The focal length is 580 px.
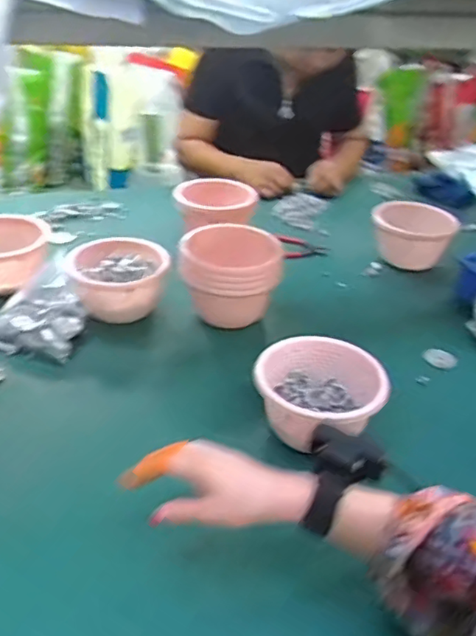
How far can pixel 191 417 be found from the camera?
2.517 feet

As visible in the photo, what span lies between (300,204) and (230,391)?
663 millimetres

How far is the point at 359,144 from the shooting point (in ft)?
5.733

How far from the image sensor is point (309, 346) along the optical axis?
749 millimetres

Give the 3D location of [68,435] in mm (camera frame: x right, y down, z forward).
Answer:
(-207, 143, 708)

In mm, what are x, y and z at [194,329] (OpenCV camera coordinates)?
(-67, 18, 895)

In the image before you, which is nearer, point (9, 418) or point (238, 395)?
point (9, 418)

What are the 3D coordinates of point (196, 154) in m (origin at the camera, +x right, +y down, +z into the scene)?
(-0.113, -0.444, 1.589)

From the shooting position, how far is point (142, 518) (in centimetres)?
61.4

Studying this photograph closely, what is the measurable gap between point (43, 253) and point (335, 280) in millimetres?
511

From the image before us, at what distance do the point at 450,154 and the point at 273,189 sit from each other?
54.9 cm

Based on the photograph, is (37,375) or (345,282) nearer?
(37,375)

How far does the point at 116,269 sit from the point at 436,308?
21.93 inches

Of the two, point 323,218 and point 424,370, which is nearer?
point 424,370

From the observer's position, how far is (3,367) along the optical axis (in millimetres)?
789

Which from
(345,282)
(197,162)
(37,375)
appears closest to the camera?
(37,375)

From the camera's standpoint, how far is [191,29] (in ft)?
1.486

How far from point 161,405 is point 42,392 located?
0.156 meters

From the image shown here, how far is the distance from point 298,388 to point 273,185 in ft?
2.628

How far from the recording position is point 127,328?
2.924 feet

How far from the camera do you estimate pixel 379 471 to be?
51.0cm

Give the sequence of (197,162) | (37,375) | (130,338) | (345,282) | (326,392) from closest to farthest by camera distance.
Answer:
(326,392)
(37,375)
(130,338)
(345,282)
(197,162)

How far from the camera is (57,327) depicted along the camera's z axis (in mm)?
843
